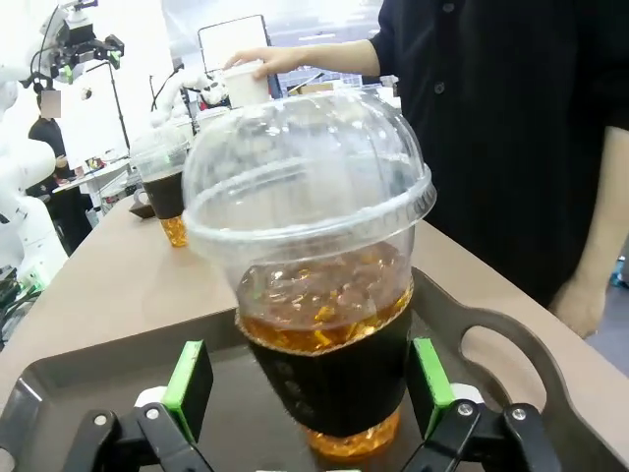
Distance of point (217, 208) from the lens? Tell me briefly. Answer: 0.107 meters, roughly.
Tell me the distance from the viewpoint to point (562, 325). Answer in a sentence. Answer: It's 0.230 meters away.
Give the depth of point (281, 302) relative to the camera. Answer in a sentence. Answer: The camera is 0.115 meters from point (281, 302).
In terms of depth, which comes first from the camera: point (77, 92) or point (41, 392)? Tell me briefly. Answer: Going with point (41, 392).
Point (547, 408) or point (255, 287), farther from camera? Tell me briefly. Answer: Looks like point (547, 408).
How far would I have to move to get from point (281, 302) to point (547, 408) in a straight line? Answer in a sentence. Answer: I'd say 0.166 meters.
